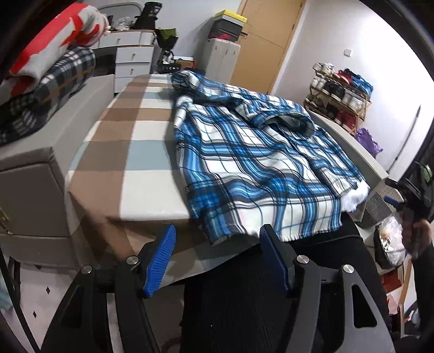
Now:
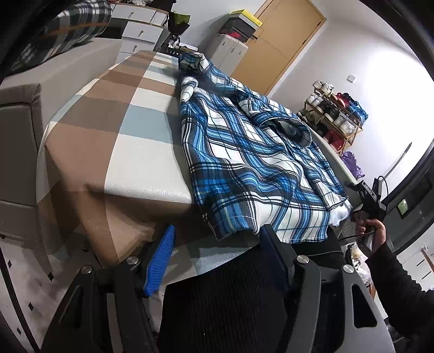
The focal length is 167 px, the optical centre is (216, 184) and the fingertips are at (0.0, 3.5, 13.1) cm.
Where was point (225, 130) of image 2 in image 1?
[220, 143]
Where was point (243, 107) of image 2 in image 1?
[240, 113]
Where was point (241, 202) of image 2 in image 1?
[225, 213]
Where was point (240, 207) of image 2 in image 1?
[224, 217]
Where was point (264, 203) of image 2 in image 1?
[250, 209]
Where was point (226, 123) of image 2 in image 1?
[221, 136]
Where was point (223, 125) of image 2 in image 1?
[219, 138]
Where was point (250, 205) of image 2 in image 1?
[233, 214]
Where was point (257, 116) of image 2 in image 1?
[254, 118]
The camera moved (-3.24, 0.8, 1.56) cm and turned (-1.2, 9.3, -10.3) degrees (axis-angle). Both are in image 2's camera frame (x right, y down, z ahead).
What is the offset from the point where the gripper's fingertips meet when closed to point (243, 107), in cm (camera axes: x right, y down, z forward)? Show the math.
Same point in image 1: (240, 113)
Lens distortion: small
Corrected for the turn = (240, 113) rotated by (1.2, -9.3, 10.3) degrees = (225, 113)
Disparity in x = 225 − 243 = -18 px
Pixels from centre = 225 − 216 = 9 px
Depth = (focal length × move right − pixels from centre × move ahead) / disparity = (167 × (-3.24) − 9 × 1.56) / (-18) = (-541.08 − 14.04) / (-18) = -555.12 / (-18) = 30.8 cm
Right of the camera ≈ 5.4 cm
Down from the camera ≈ -15.3 cm
From the fingertips = (right, down, depth) − fingertips = (5.4, -15.3, 30.8) − (0.0, 3.5, 13.1) = (5.4, -18.8, 17.7) cm
Between the fingers? no
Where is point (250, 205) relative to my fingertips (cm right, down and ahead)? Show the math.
Same point in image 1: (233, 214)
Lens distortion: small
Corrected for the turn = (233, 214) rotated by (1.2, -9.3, 10.3) degrees = (201, 211)
Disparity in x = 201 − 250 = -49 px
Pixels from centre = 201 − 216 = -15 px
Depth = (focal length × move right − pixels from centre × move ahead) / disparity = (167 × (-3.24) − (-15) × 1.56) / (-49) = (-541.08 − (-23.4)) / (-49) = -517.68 / (-49) = 10.6 cm
Right of the camera = (x − centre x) × depth / focal length = (250 − 216) × 10.6 / 167 = 2.2 cm
Down from the camera = (y − centre y) × depth / focal length = (205 − 184) × 10.6 / 167 = 1.3 cm
From the fingertips = (right, down, depth) − fingertips = (2.2, 1.3, 10.6) − (0.0, 3.5, 13.1) = (2.2, -2.2, -2.5) cm
Between the fingers? no
